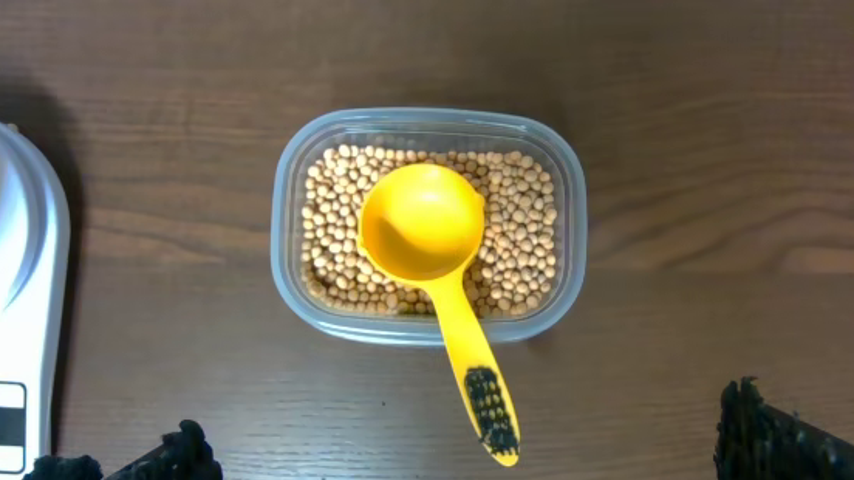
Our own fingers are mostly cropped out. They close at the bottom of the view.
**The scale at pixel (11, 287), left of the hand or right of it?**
Left

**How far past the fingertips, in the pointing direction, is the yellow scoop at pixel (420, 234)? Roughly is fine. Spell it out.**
Eighteen centimetres

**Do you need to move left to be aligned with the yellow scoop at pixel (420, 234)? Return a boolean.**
True

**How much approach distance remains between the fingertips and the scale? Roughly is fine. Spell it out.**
Eighteen centimetres

